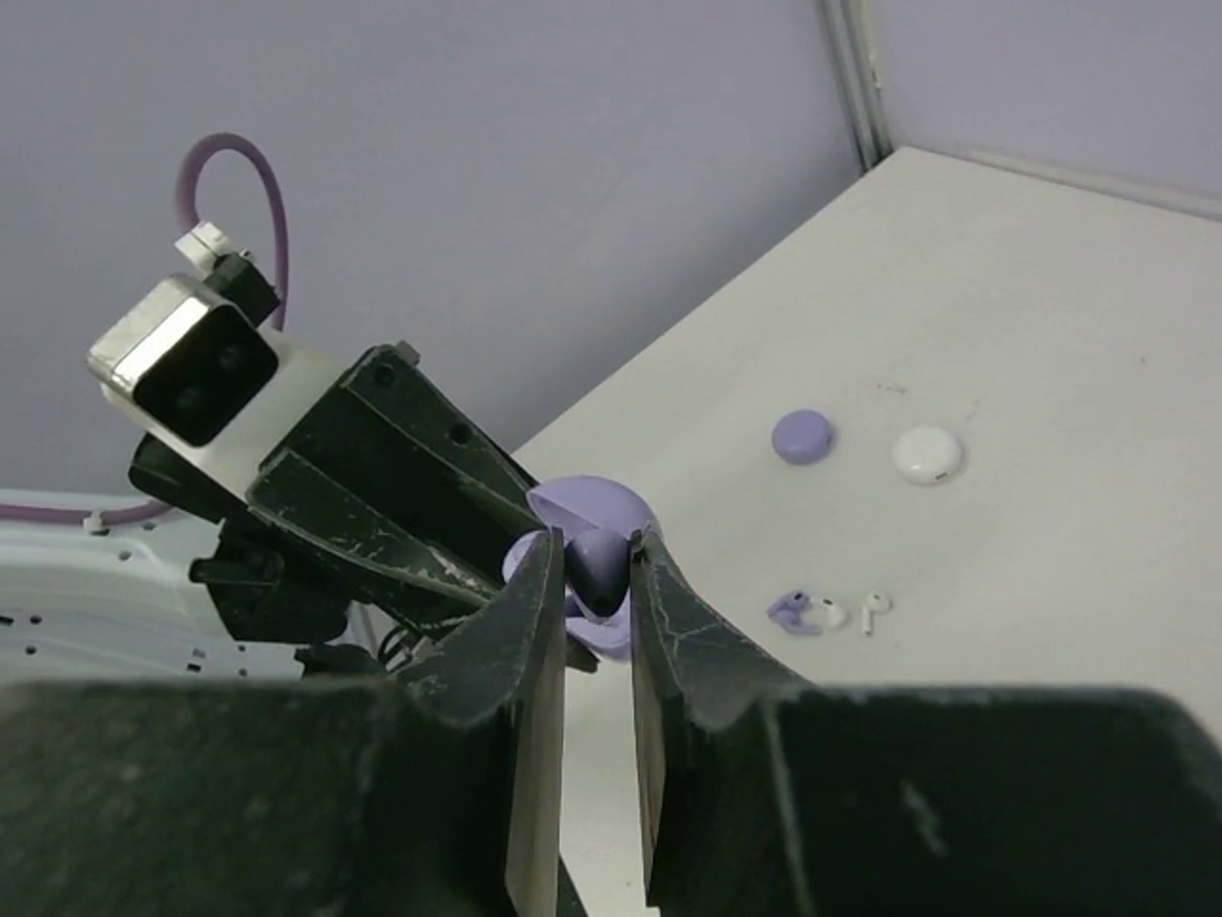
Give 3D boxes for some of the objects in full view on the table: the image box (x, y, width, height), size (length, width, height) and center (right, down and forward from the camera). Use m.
purple round disc: [771, 409, 61, 55], [0.044, 0.043, 0.019], [0.162, -0.015, 0.627] m

